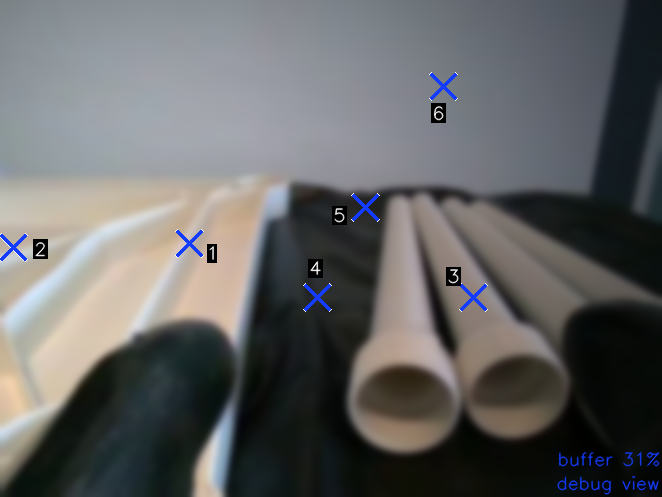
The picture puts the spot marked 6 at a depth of 29.4 inches.
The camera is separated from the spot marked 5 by 24.6 inches.
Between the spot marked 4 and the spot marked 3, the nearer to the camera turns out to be the spot marked 3.
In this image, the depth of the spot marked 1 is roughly 17.2 inches.
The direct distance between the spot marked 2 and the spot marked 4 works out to 8.9 inches.
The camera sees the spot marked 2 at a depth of 16.9 inches.
